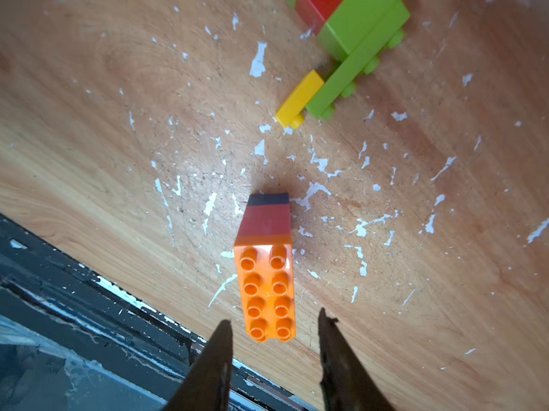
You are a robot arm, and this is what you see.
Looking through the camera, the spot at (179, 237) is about 20.3cm away.
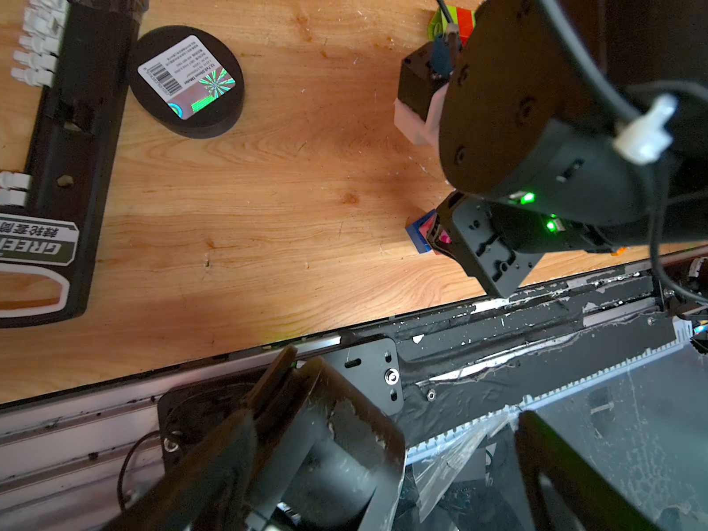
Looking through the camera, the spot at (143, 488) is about 24.9cm away.
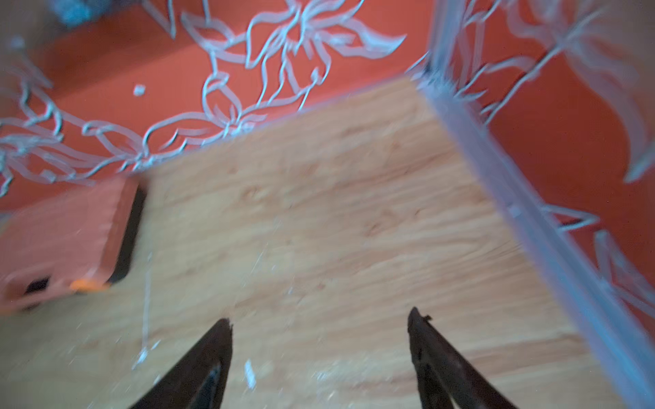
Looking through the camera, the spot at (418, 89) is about 45.5cm away.
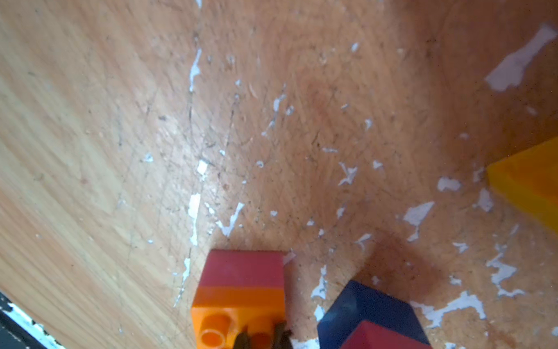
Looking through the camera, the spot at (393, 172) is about 10.2cm away.
